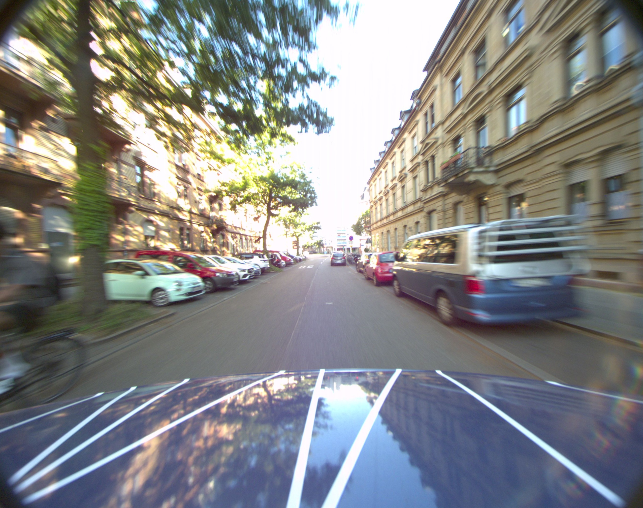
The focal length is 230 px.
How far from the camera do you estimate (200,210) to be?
2330cm

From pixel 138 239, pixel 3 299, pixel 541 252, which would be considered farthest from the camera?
pixel 138 239

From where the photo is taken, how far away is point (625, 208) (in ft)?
19.6

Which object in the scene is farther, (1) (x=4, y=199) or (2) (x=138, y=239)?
(2) (x=138, y=239)

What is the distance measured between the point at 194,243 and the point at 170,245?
3219 mm

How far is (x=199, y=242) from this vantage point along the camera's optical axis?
72.4ft

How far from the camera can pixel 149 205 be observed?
15.6m

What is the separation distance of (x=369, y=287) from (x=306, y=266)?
54.6 feet

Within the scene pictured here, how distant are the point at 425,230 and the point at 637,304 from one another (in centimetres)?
1233

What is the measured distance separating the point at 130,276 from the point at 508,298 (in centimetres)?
988

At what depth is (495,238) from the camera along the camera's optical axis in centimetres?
364

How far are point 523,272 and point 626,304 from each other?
4322mm

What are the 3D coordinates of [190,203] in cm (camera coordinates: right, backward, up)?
(-1202, -2051, 484)

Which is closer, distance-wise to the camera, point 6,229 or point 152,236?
point 6,229

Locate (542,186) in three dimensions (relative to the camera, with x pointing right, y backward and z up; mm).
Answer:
(7723, -7946, 2462)

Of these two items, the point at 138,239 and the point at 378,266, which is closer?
the point at 378,266

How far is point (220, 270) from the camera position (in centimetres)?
1014

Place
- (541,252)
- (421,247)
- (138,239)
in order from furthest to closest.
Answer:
(138,239) > (421,247) > (541,252)

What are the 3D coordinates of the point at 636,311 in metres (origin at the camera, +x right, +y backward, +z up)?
(6.56, -4.72, -1.15)

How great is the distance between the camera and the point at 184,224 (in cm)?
1957

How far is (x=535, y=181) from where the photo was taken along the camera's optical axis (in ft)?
26.9

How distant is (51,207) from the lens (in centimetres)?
1019

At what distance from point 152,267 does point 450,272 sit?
873cm
